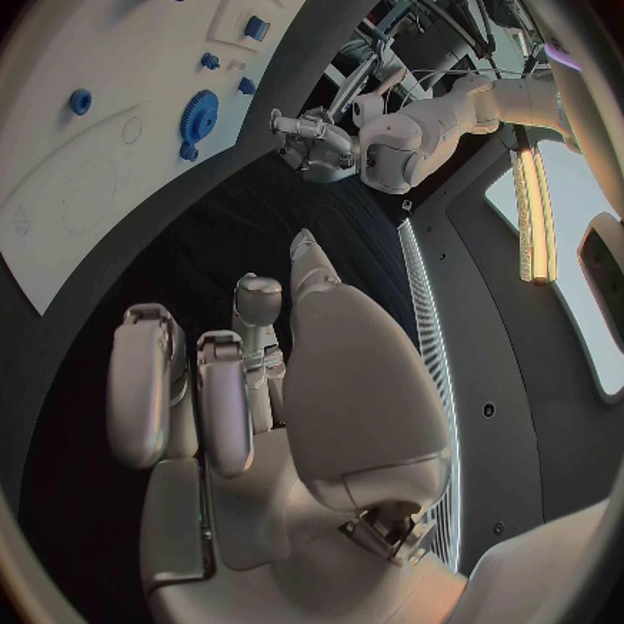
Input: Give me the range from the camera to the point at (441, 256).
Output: approximately 6.0ft
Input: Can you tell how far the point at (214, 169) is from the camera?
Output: approximately 1.1ft
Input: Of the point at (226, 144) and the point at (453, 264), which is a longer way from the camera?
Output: the point at (453, 264)
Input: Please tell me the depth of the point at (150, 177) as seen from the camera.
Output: approximately 0.5ft
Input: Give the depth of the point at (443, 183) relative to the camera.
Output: approximately 7.3ft
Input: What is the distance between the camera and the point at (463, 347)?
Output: approximately 4.3ft
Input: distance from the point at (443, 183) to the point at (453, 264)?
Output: approximately 4.3ft
